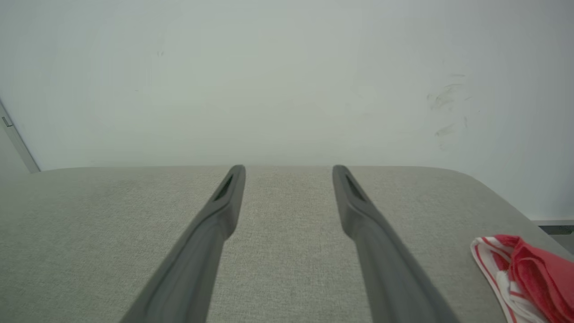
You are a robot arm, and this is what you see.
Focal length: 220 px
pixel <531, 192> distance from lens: 62 centimeters
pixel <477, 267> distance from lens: 23 centimeters
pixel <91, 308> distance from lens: 21 centimeters
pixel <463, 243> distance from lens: 26 centimeters
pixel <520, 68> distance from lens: 50 centimeters
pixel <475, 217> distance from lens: 31 centimeters
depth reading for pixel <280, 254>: 26 centimeters
